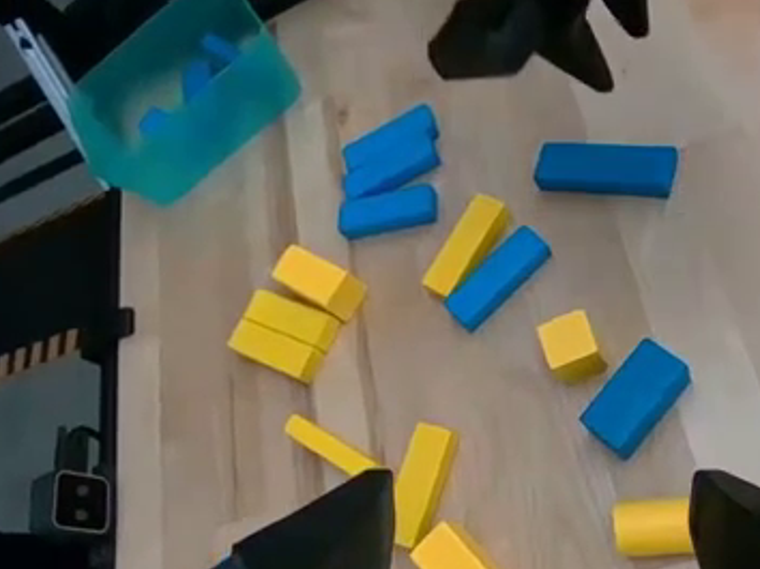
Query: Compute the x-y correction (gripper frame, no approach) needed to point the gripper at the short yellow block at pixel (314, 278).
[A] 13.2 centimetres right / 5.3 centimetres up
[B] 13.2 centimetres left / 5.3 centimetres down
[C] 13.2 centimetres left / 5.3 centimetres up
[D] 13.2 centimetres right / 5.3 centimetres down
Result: [B] 13.2 centimetres left / 5.3 centimetres down
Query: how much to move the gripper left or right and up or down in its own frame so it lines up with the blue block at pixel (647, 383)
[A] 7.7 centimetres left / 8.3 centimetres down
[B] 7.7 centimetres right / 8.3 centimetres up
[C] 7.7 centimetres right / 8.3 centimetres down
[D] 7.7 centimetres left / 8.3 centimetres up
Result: [C] 7.7 centimetres right / 8.3 centimetres down
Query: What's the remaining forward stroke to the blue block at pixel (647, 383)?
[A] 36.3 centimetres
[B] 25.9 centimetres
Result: [B] 25.9 centimetres
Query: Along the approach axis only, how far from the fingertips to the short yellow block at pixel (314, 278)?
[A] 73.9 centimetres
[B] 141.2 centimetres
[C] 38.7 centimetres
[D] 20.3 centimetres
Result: [C] 38.7 centimetres
